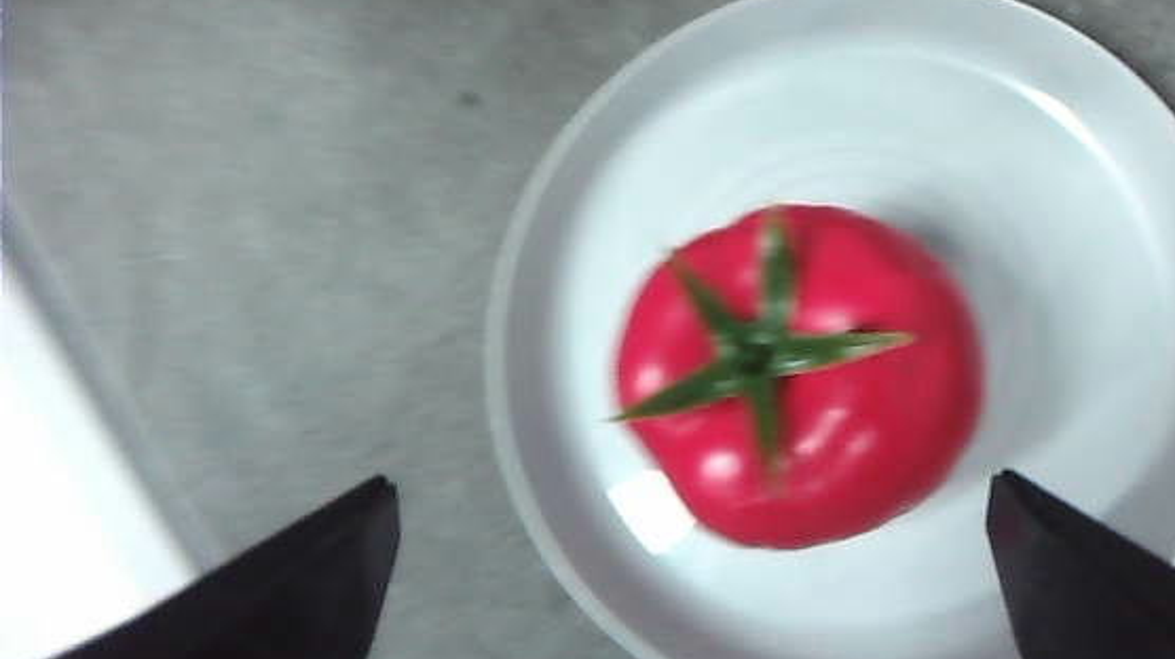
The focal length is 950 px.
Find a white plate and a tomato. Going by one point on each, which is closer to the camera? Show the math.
White plate: at (937, 108), depth ≈ 25.5 cm
Tomato: at (799, 358), depth ≈ 18.7 cm
Comparison: 18.7 < 25.5
Closer: tomato
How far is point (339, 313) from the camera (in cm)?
29.8
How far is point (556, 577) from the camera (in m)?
0.262
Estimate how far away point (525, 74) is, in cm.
29.7
